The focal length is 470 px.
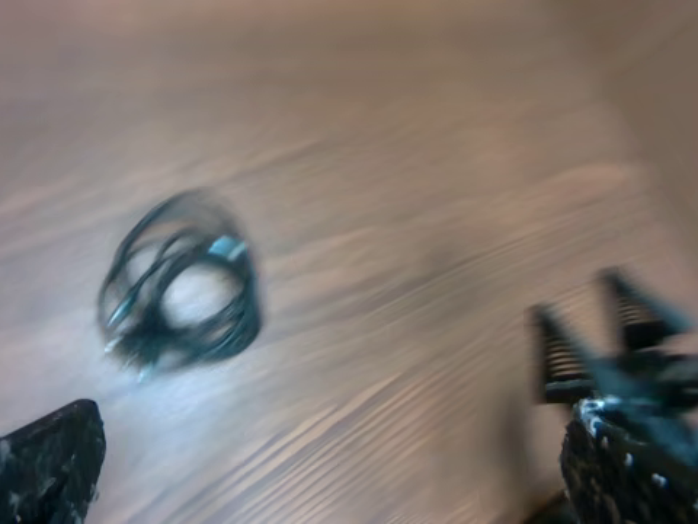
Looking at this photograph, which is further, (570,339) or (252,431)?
(252,431)

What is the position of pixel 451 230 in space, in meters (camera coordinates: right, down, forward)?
(0.131, -0.040, 0.611)

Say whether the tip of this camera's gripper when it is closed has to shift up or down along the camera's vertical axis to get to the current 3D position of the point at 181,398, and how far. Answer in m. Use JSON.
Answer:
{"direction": "down", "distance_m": 0.086}

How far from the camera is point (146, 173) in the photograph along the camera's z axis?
0.461 metres

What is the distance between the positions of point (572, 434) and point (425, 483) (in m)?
0.442

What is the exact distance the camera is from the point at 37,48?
452 mm

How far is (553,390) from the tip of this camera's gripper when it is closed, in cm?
32.9

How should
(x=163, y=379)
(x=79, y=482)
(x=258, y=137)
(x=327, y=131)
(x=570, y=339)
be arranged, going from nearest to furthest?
(x=79, y=482)
(x=570, y=339)
(x=163, y=379)
(x=258, y=137)
(x=327, y=131)

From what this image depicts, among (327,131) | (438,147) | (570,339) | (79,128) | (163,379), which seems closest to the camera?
(570,339)

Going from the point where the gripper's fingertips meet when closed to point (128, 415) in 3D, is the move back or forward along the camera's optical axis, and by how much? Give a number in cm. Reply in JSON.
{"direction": "forward", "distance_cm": 29.7}

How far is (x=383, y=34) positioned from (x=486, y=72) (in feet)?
0.605

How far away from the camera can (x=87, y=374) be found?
388mm

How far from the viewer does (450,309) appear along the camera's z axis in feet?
1.874

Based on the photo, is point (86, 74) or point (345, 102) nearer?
point (86, 74)

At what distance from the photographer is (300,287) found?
495 mm

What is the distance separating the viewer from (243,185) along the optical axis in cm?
50.3

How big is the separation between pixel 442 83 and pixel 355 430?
0.498m

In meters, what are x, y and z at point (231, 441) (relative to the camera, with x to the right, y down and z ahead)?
(-0.105, 0.161, 0.421)

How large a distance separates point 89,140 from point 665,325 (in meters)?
0.546

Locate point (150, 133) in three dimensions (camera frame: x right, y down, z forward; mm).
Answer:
(-202, -131, 476)

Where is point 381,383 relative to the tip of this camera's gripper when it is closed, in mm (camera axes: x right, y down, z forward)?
(38, 95, 408)

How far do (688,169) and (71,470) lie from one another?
98.0 centimetres

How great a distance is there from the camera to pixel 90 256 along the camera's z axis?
0.417 metres

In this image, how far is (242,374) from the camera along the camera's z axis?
0.443m

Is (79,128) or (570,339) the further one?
(79,128)

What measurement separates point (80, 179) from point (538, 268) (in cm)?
56.6

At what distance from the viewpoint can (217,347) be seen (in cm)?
44.1
